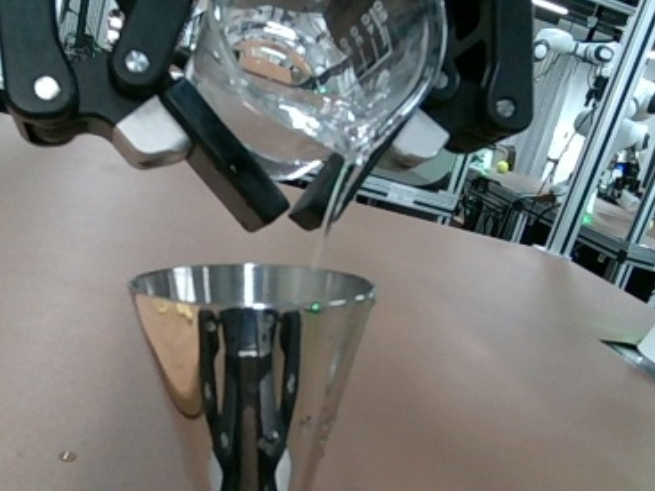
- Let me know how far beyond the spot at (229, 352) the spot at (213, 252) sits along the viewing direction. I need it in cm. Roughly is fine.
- 62 cm
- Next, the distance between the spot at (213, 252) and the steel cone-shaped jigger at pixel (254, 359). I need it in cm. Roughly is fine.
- 63 cm
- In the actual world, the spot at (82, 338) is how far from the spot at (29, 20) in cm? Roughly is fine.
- 30 cm
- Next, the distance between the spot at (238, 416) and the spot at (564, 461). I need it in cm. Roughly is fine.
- 42 cm
